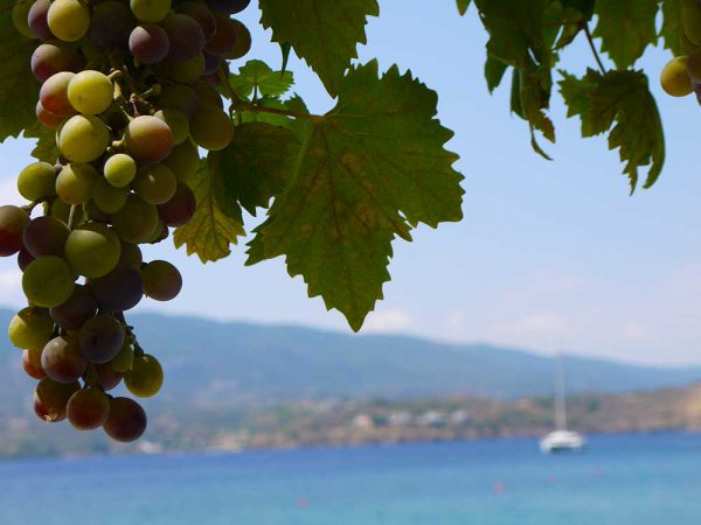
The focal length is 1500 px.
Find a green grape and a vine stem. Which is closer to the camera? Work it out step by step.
Green grape: at (92, 250), depth ≈ 48.0 cm
Vine stem: at (594, 48), depth ≈ 70.1 cm
Comparison: 48.0 < 70.1
Answer: green grape
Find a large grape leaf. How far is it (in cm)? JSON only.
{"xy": [362, 190], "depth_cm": 59.2}
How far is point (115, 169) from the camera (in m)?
0.486
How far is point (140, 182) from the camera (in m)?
0.495
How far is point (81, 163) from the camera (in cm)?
49.2
